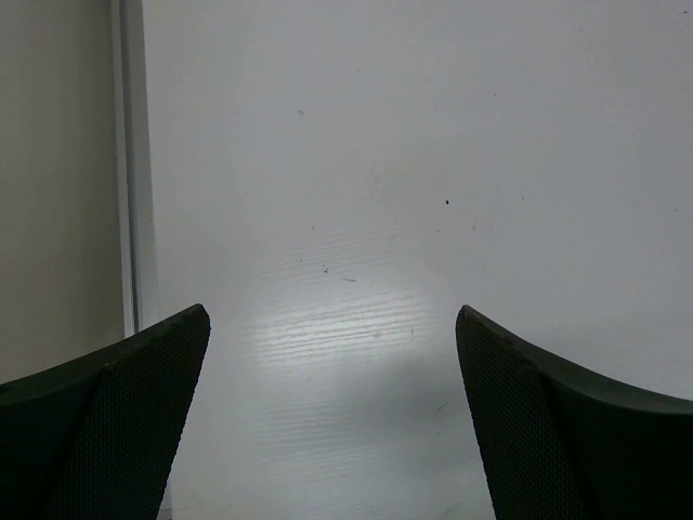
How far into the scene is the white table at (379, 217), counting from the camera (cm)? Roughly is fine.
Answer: Approx. 38 cm.
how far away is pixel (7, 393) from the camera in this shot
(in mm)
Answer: Approx. 74 mm.
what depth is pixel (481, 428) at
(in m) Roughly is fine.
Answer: Approx. 0.12 m.
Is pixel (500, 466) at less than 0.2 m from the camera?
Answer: Yes.
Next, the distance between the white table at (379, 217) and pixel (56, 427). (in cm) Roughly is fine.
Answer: Approx. 32 cm.
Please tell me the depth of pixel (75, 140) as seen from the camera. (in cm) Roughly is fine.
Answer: Approx. 43 cm.
